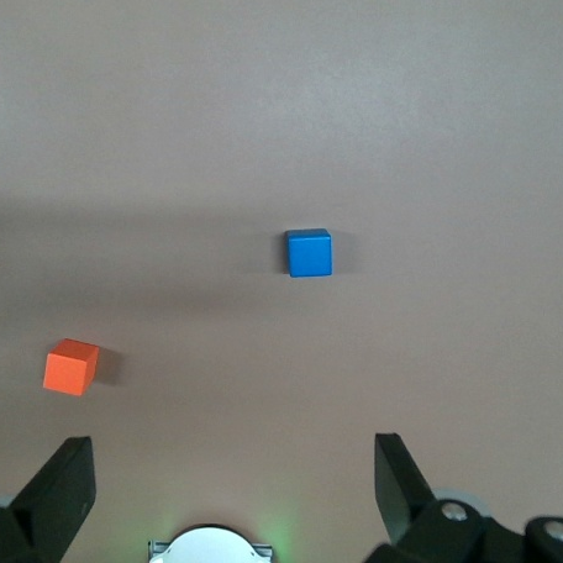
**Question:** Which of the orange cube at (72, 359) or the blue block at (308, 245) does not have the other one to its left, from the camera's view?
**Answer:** The orange cube.

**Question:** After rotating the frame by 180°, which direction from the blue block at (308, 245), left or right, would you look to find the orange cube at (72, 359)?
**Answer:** Right.

